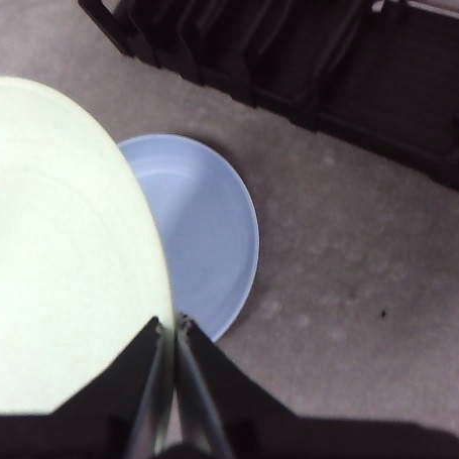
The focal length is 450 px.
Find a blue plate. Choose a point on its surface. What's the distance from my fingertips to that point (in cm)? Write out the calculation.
Where the fingertips would meet: pixel (175, 328), depth: about 13.4 cm
Blue plate: pixel (200, 201), depth: about 39.6 cm
Ahead = object depth - fingertip depth = 39.6 - 13.4 = 26.2 cm
Right of the fingertips: about 2.2 cm
Down from the fingertips: about -6.0 cm
Straight-line distance = sqrt(ahead^2 + right^2 + down^2) = sqrt(26.2^2 + 2.2^2 + (-6.0)^2) = 27.0 cm
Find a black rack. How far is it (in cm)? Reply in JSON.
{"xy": [385, 76], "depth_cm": 35.3}
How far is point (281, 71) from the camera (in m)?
0.383
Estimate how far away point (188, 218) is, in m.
0.398
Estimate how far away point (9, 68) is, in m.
0.516
